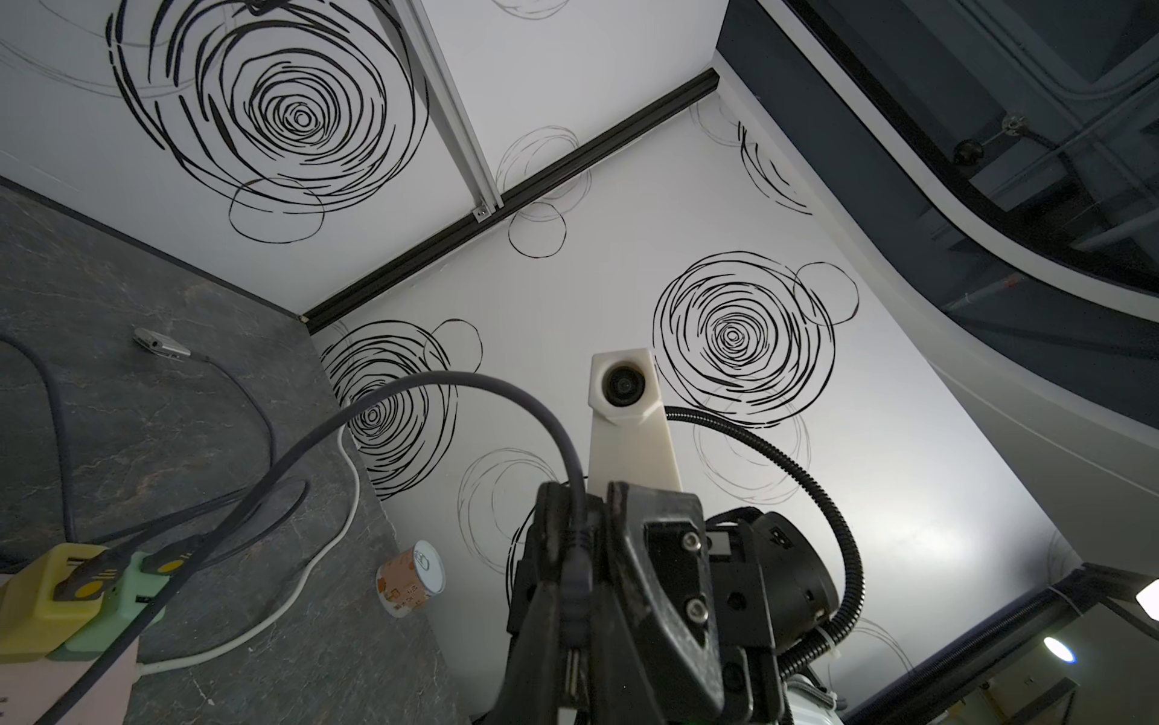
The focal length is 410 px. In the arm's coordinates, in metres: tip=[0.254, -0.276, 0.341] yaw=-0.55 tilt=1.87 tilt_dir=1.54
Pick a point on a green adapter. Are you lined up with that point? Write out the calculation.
Green adapter: at (134, 590)
Going straight down, the gripper lands at: (575, 596)
Error right in the image ≈ -0.091 m
Error up in the image ≈ 0.152 m
Image right, in the arm's axes = (cos(yaw), sin(yaw)) = (cos(-0.55), sin(-0.55)) = (0.853, -0.523)
Image up, in the arm's axes = (-sin(yaw), cos(yaw)) = (0.523, 0.853)
Move = error right × image right + error up × image up = -0.091 × (0.853, -0.523) + 0.152 × (0.523, 0.853) = (0.002, 0.177) m
Goal = tip + move = (0.254, -0.276) + (0.002, 0.177) = (0.256, -0.099) m
Length of the move = √(0.002² + 0.177²) = 0.177 m
Lined up (within 0.02 m)? 0.177 ≥ 0.02, so no
